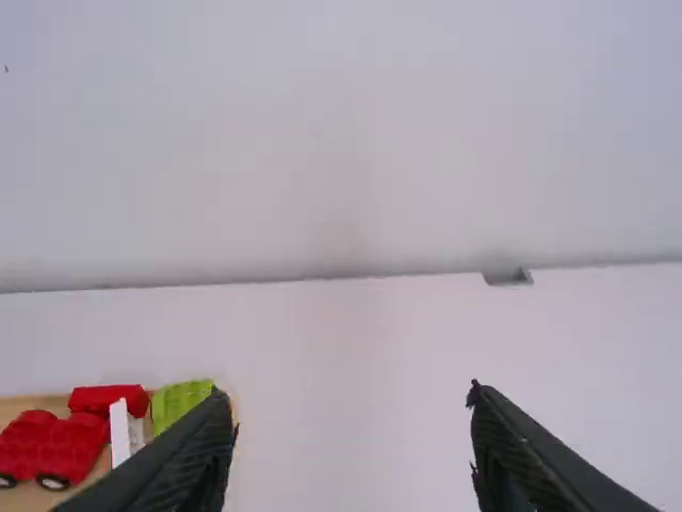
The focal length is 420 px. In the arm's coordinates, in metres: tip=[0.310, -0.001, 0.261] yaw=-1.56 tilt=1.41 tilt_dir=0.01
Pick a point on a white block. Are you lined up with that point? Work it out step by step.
White block: pixel (124, 432)
Spot straight below the gripper: below the image
Error right in the image ~ -0.203 m
Error up in the image ~ 0.150 m
Image right, in the arm's axes = (cos(yaw), sin(yaw)) = (cos(-1.56), sin(-1.56)) = (0.011, -1.000)
Image up, in the arm's axes = (-sin(yaw), cos(yaw)) = (1.000, 0.011)
Move = error right * image right + error up * image up = -0.203 * (0.011, -1.000) + 0.150 * (1.000, 0.011) = (0.148, 0.205) m
Target = tip + move = (0.310, -0.001) + (0.148, 0.205) = (0.458, 0.204) m
Length of the move = sqrt(0.148**2 + 0.205**2) = 0.253 m
Lined up (within 0.02 m)? 0.253 >= 0.02, so no
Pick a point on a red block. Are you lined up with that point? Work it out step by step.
Red block: pixel (104, 398)
Spot straight below the gripper: below the image
Error right in the image ~ -0.242 m
Error up in the image ~ 0.191 m
Image right, in the arm's axes = (cos(yaw), sin(yaw)) = (cos(-1.56), sin(-1.56)) = (0.011, -1.000)
Image up, in the arm's axes = (-sin(yaw), cos(yaw)) = (1.000, 0.011)
Move = error right * image right + error up * image up = -0.242 * (0.011, -1.000) + 0.191 * (1.000, 0.011) = (0.188, 0.244) m
Target = tip + move = (0.310, -0.001) + (0.188, 0.244) = (0.498, 0.243) m
Length of the move = sqrt(0.188**2 + 0.244**2) = 0.308 m
Lined up (within 0.02 m)? 0.308 >= 0.02, so no
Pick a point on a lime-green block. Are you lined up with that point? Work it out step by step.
Lime-green block: pixel (179, 401)
Spot straight below the gripper: below the image
Error right in the image ~ -0.170 m
Error up in the image ~ 0.190 m
Image right, in the arm's axes = (cos(yaw), sin(yaw)) = (cos(-1.56), sin(-1.56)) = (0.011, -1.000)
Image up, in the arm's axes = (-sin(yaw), cos(yaw)) = (1.000, 0.011)
Move = error right * image right + error up * image up = -0.170 * (0.011, -1.000) + 0.190 * (1.000, 0.011) = (0.188, 0.172) m
Target = tip + move = (0.310, -0.001) + (0.188, 0.172) = (0.498, 0.171) m
Length of the move = sqrt(0.188**2 + 0.172**2) = 0.255 m
Lined up (within 0.02 m)? 0.255 >= 0.02, so no
